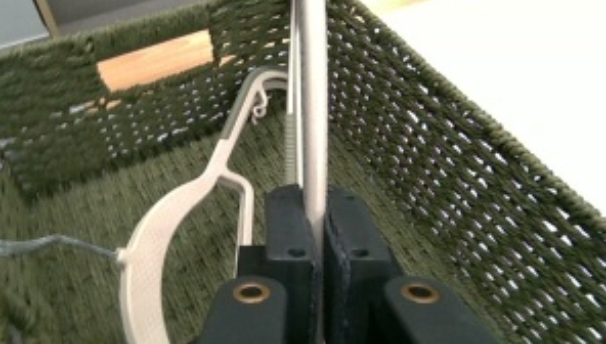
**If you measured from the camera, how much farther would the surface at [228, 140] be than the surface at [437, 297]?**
Around 226 mm, I think.

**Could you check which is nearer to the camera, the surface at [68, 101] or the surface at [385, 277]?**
The surface at [385, 277] is nearer the lens.

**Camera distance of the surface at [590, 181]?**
About 392 mm.

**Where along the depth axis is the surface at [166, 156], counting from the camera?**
355 mm.

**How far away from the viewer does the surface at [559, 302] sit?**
Roughly 248 mm.

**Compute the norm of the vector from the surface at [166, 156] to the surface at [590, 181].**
I get 353 mm.

